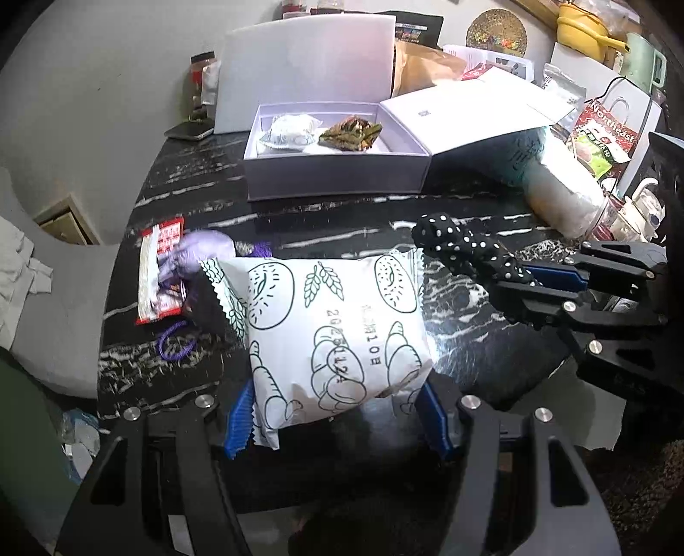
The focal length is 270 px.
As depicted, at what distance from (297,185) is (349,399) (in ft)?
0.88

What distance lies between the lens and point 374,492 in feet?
0.46

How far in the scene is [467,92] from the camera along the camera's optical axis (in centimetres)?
35.0

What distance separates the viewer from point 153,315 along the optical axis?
0.19 m

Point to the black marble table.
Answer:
(447, 279)

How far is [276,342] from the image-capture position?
8.1cm

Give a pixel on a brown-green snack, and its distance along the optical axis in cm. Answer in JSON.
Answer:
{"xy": [350, 132], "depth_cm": 35.6}

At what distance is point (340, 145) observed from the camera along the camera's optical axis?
15.13 inches

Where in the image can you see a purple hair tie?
(175, 343)

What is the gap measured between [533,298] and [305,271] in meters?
0.12

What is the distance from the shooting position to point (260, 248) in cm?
24.3

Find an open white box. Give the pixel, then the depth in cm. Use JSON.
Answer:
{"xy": [337, 170], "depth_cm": 29.2}

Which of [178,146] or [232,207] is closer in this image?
[232,207]

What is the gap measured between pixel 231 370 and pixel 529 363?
25.4 centimetres

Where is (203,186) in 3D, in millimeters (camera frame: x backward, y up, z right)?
(-321, 128, -194)

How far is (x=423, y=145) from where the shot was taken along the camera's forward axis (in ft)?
1.00

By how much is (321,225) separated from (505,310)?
0.21 metres

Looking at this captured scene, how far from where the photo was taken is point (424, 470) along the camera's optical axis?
14.8cm

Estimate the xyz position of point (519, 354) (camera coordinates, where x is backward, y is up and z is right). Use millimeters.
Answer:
(-206, -74, 171)

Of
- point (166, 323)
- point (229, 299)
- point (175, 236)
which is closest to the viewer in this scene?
point (229, 299)

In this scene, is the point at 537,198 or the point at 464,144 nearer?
the point at 464,144

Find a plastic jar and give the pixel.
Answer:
[561,192]

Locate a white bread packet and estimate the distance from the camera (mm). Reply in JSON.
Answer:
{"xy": [333, 330], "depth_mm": 83}
